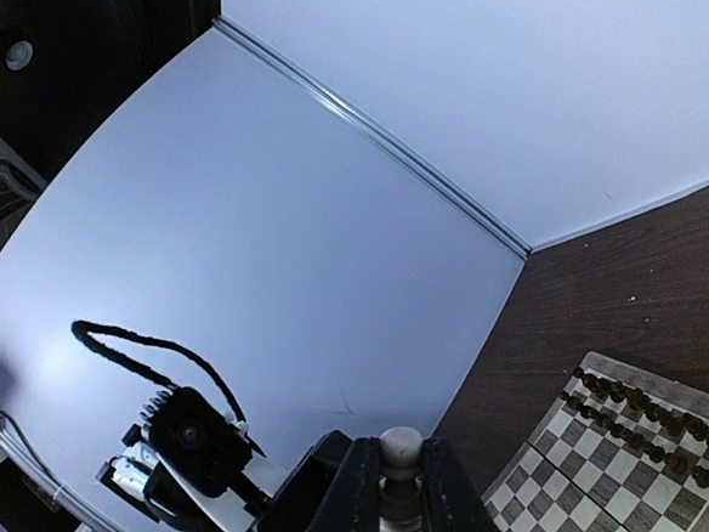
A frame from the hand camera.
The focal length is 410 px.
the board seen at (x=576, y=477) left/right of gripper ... right
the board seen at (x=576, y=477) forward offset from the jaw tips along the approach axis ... 16.4 cm
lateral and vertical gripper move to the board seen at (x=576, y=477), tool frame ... 19.1 cm right / 29.1 cm down
